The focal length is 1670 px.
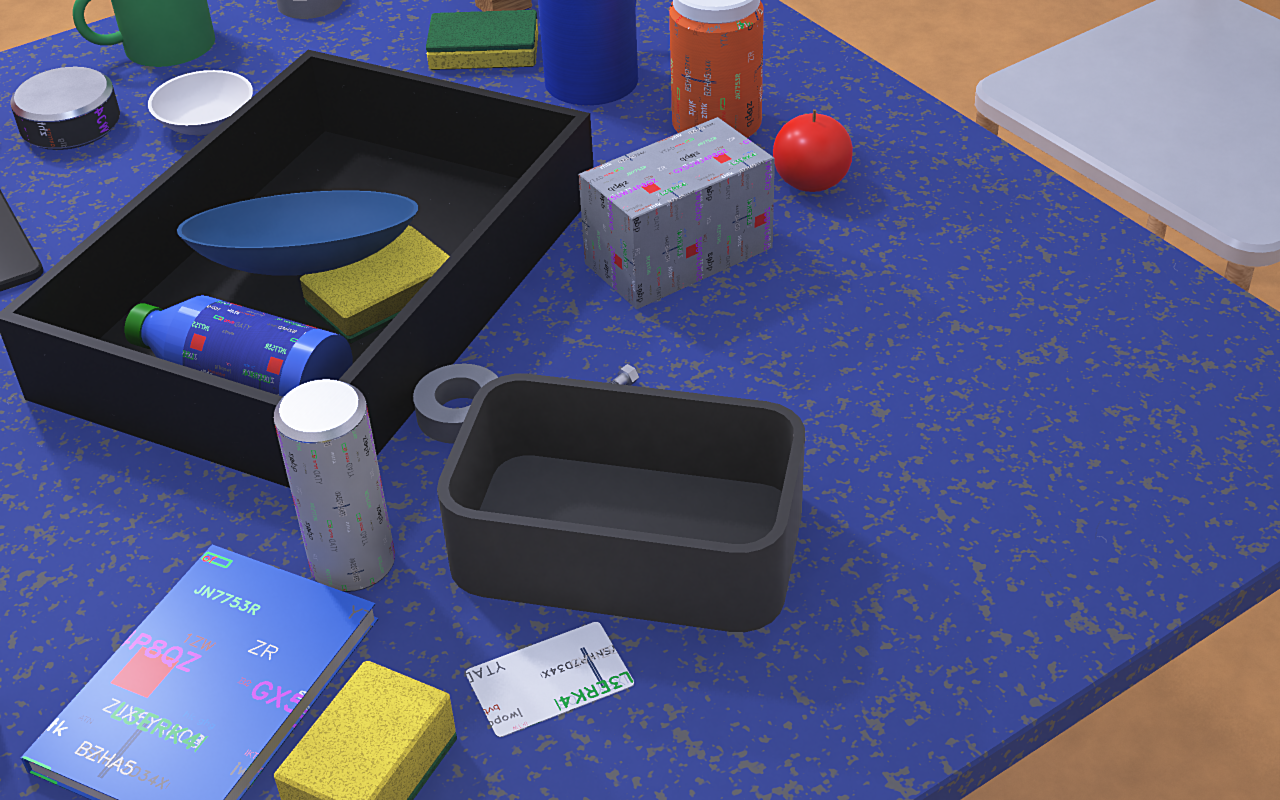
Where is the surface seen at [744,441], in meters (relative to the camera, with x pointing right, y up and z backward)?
(0.066, -0.026, -1.064)

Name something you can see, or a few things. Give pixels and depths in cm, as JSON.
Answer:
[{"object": "bin", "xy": [625, 485], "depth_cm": 108.9}, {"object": "bowl", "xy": [199, 100], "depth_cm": 145.8}]

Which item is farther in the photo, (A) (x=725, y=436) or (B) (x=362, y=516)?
(A) (x=725, y=436)

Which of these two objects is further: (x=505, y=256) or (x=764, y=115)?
(x=764, y=115)

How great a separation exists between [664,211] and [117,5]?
60.7 centimetres

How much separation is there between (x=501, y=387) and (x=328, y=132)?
44.8 cm

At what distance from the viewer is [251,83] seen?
1489 millimetres

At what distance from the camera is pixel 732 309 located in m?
1.23

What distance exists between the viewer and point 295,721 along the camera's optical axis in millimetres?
957

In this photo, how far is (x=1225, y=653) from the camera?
1932 millimetres

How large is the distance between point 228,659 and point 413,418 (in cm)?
23.7

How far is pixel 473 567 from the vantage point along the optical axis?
1.01 m

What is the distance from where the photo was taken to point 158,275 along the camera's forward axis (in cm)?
126.4

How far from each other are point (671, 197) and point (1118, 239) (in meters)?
0.35

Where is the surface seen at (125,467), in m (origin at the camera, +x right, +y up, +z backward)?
(-0.345, -0.045, -1.122)

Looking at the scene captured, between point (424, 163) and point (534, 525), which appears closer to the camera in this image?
point (534, 525)

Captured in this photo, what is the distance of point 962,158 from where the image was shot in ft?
4.47

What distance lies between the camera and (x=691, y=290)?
124.5 centimetres
